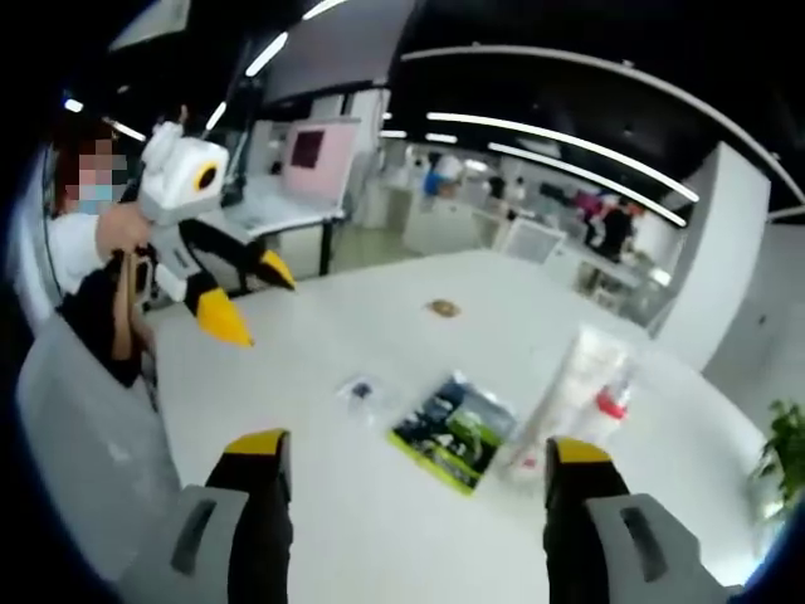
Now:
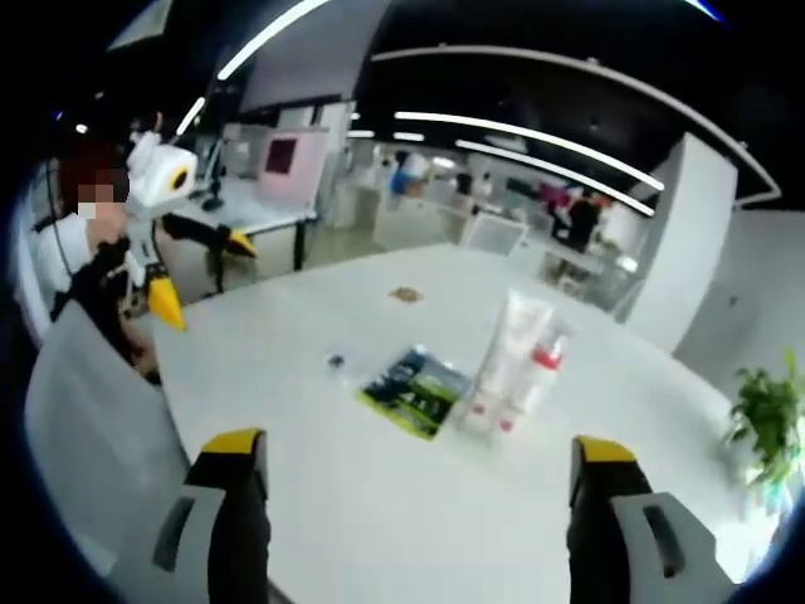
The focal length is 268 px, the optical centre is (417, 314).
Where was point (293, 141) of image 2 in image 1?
[321, 133]
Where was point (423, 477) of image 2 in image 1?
[458, 537]
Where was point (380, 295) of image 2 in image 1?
[413, 307]
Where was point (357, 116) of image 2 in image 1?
[389, 116]
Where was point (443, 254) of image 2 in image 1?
[482, 263]
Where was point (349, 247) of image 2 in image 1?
[379, 248]
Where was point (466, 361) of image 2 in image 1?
[509, 392]
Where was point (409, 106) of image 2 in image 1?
[441, 107]
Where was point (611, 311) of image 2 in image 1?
[646, 327]
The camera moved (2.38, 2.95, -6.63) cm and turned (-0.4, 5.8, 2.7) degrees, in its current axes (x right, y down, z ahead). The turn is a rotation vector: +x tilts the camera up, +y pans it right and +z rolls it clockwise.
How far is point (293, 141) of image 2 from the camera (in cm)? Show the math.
Same point in image 1: (321, 133)
Lens distortion: too large to triangulate
Depth ≈ 59.4 cm
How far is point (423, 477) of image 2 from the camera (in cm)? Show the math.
Same point in image 1: (458, 537)
Lens distortion: too large to triangulate
Depth ≈ 26.1 cm
